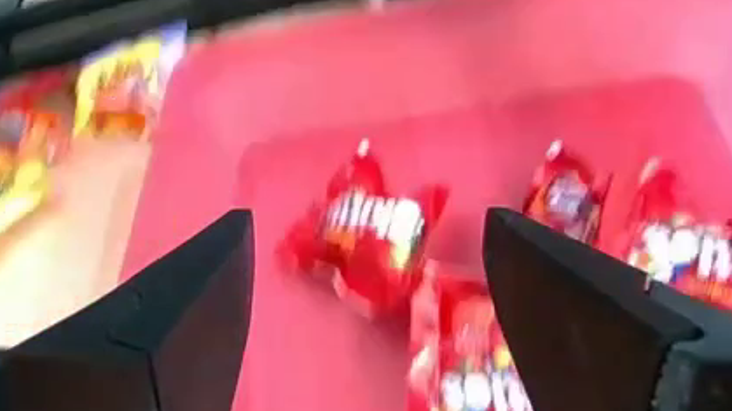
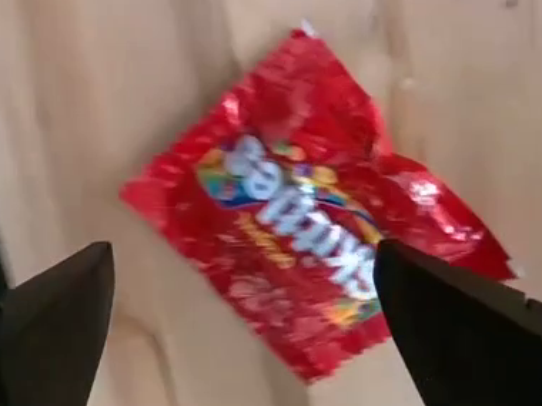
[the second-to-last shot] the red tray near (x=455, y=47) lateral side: Right
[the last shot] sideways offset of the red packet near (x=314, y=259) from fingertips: Right: 2 cm
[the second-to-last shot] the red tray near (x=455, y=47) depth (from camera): 27 cm
